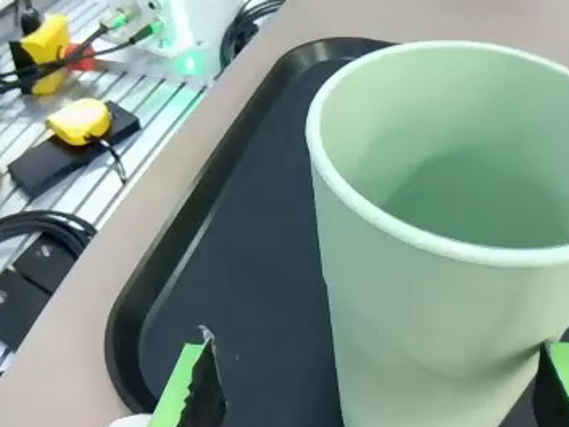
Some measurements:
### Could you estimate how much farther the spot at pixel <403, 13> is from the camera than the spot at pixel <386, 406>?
Roughly 13.5 inches farther from the camera.

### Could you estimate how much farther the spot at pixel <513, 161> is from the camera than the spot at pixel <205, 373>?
Roughly 1.7 inches farther from the camera.

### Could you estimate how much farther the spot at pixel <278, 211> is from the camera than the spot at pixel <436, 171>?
Roughly 5.8 inches farther from the camera.

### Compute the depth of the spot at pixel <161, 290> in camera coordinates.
That's 11.9 inches.

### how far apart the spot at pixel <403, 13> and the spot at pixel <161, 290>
Around 14.2 inches.

